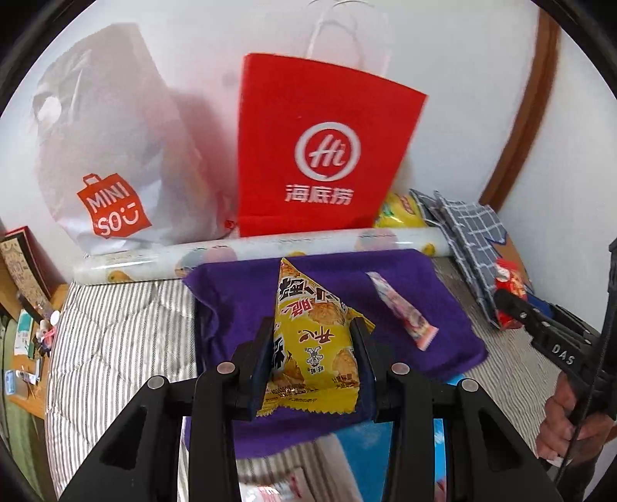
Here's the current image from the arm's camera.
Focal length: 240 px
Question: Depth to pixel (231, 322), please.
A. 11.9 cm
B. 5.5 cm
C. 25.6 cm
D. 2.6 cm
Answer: C. 25.6 cm

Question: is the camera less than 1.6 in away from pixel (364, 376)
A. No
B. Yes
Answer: A. No

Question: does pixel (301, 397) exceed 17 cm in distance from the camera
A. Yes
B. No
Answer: B. No

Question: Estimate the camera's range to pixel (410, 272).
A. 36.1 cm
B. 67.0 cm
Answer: A. 36.1 cm

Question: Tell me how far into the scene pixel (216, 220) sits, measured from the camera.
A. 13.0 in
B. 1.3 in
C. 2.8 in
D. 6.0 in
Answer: A. 13.0 in

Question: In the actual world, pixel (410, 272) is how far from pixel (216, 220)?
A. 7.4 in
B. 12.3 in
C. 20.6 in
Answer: B. 12.3 in

